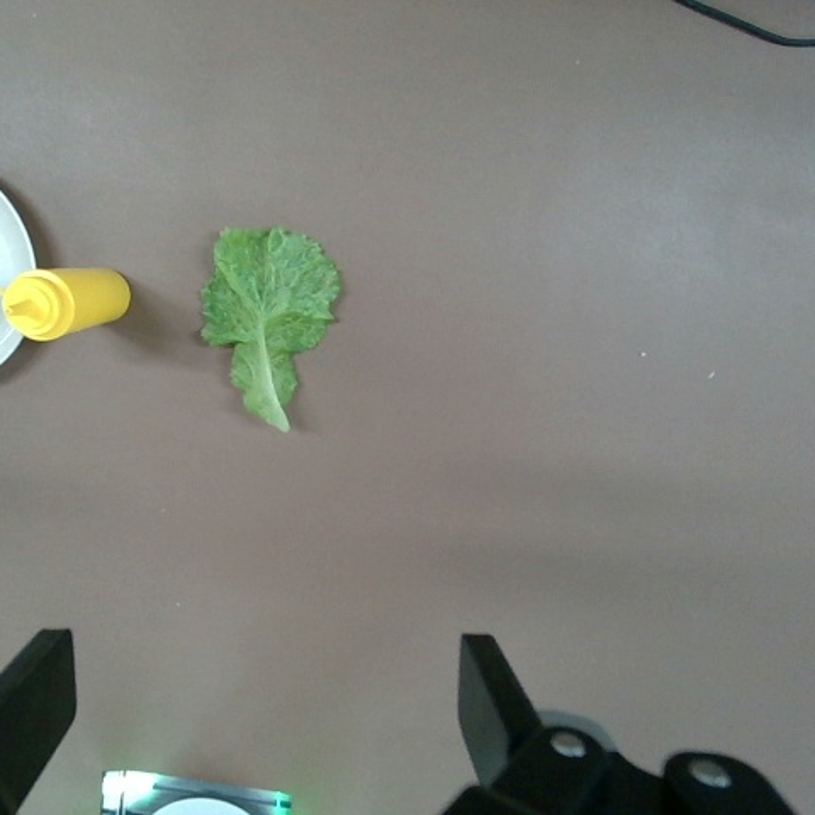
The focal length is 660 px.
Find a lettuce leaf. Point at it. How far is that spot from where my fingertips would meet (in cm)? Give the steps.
Where the fingertips would meet: pixel (273, 649), depth: about 16.4 cm
Lettuce leaf: pixel (272, 287), depth: about 56.1 cm
Ahead = object depth - fingertip depth = 56.1 - 16.4 = 39.7 cm
Right of the fingertips: about -2.7 cm
Down from the fingertips: about -16.4 cm
Straight-line distance = sqrt(ahead^2 + right^2 + down^2) = sqrt(39.7^2 + (-2.7)^2 + (-16.4)^2) = 43.0 cm
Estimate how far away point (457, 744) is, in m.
0.66
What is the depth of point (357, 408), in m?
0.59
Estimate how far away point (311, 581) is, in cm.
62.8
